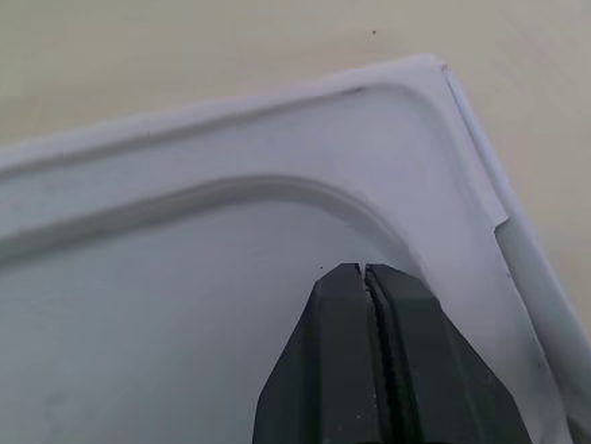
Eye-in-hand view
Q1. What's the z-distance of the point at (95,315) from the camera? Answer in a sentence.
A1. Measured from the camera, the point at (95,315) is 8.8 centimetres away.

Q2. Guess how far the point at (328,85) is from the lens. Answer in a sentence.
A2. From the viewpoint of this photo, the point at (328,85) is 11.3 centimetres away.

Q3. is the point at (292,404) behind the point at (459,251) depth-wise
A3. no

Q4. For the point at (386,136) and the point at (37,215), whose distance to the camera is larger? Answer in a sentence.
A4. Of the point at (386,136) and the point at (37,215), the more remote from the camera is the point at (386,136).

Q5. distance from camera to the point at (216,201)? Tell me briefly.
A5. The depth at the point at (216,201) is 9.8 centimetres.

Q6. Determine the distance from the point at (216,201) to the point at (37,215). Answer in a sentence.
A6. The distance separating the point at (216,201) and the point at (37,215) is roughly 3.0 centimetres.

